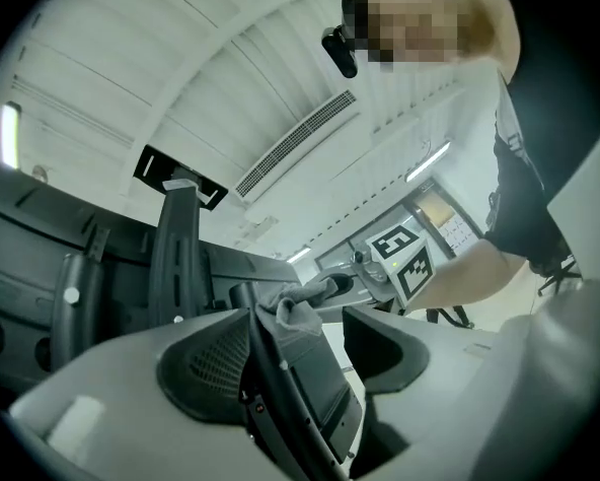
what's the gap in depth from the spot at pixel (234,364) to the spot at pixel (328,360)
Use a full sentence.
Along the viewing axis, the spot at pixel (328,360) lies beyond the spot at pixel (234,364) by 0.41 metres.
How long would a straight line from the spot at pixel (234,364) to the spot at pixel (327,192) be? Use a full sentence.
The spot at pixel (327,192) lies at a distance from the spot at pixel (234,364) of about 2.53 metres.
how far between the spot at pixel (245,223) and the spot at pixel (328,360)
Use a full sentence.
The spot at pixel (245,223) and the spot at pixel (328,360) sit about 1.66 metres from each other.
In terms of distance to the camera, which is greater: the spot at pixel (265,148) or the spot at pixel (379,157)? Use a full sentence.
Of the spot at pixel (265,148) and the spot at pixel (379,157), the more remote from the camera is the spot at pixel (379,157).
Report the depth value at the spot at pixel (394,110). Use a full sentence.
The scene depth at the spot at pixel (394,110) is 1.44 metres.
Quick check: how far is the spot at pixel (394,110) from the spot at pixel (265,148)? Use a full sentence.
A string stretched from the spot at pixel (394,110) to the spot at pixel (265,148) would measure 1.79 metres.
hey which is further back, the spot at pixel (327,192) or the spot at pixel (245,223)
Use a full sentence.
Between the spot at pixel (327,192) and the spot at pixel (245,223), the object deeper in the scene is the spot at pixel (327,192).
